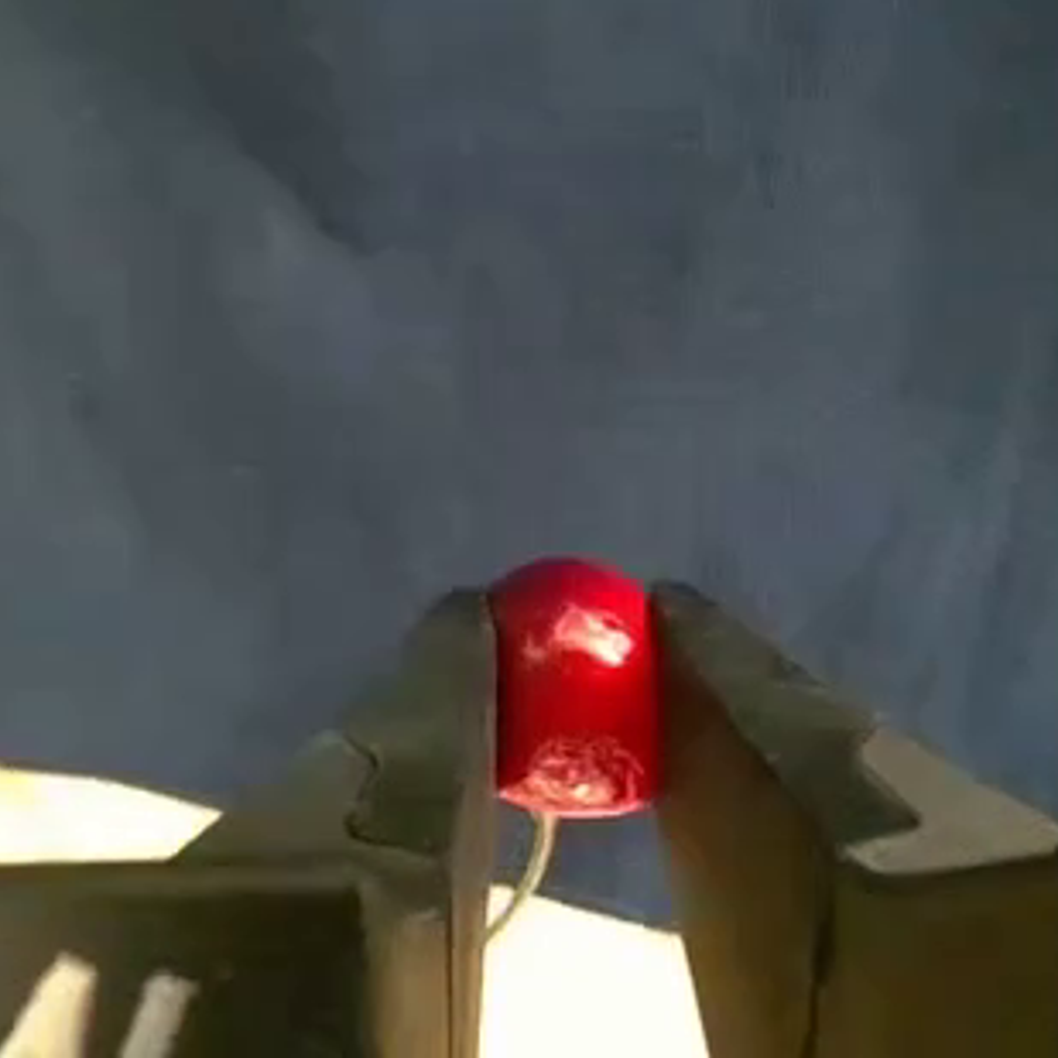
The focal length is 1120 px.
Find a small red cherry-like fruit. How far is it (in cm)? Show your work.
Pixel: (570, 607)
Edges: (571, 558), (581, 815)
Apparent size = sqrt((581 - 571)**2 + (815 - 558)**2) = 257 px
Real size ~ 2.2 cm
Distance from the camera = focal length * real size / apparent size = 1120 * 2.2 / 257 = 9.6 cm
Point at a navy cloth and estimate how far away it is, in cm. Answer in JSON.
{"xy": [844, 220], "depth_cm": 11.8}
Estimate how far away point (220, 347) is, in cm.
13.2
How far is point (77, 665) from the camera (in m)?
0.147
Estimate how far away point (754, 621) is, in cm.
13.0
